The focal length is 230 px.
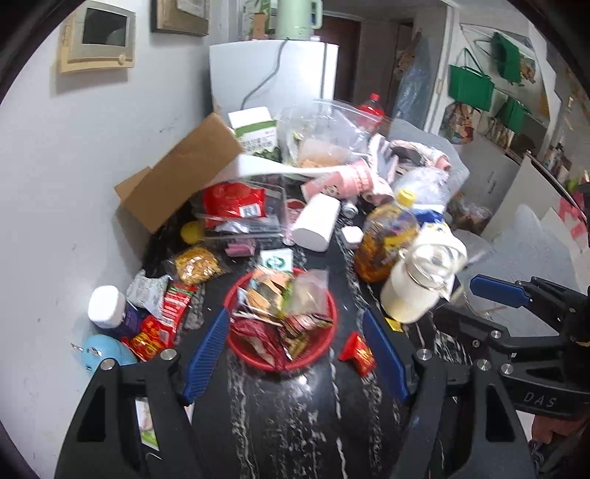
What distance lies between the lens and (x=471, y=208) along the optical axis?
1.411m

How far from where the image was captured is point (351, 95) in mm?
2958

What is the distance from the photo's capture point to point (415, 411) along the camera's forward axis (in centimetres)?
4.7

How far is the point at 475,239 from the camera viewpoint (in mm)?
1301

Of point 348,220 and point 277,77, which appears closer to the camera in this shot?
point 348,220

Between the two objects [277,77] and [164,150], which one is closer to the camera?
[164,150]

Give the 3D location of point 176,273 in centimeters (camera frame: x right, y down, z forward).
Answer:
(-23.8, 4.8, 41.5)

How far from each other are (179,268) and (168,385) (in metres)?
0.409

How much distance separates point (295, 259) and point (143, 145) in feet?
1.582

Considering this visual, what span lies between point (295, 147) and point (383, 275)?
0.446 m

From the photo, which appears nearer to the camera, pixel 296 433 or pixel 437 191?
pixel 296 433

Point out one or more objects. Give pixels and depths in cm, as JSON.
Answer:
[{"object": "white-capped jar", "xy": [107, 306], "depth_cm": 26.4}, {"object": "red basket", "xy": [334, 311], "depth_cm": 33.9}, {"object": "cardboard box", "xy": [181, 177], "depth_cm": 33.3}, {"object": "oil bottle", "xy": [387, 236], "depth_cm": 34.7}, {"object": "white kettle", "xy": [417, 284], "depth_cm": 30.6}, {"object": "red bag", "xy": [236, 201], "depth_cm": 47.6}]

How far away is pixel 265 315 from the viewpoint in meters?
0.306

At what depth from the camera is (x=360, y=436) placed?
25.2 centimetres

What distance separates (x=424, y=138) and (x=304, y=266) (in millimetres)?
657

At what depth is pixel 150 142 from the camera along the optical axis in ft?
1.542

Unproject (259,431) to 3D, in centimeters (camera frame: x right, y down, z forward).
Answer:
(-5.2, 27.4, 25.7)

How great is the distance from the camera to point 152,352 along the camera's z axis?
0.295m
